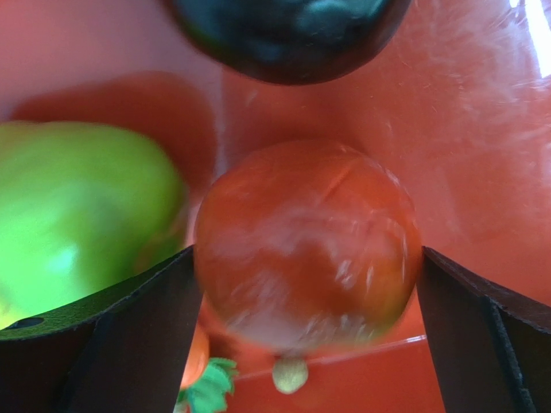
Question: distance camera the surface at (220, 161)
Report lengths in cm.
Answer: 16.7 cm from the camera.

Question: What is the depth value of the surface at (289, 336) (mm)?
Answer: 112 mm.

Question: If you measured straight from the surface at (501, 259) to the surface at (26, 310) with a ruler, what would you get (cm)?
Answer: 20.6 cm

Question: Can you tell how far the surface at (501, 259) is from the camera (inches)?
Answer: 7.2 in or so.

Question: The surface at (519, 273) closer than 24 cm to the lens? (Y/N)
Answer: Y

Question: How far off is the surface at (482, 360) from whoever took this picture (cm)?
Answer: 8.6 cm, roughly.

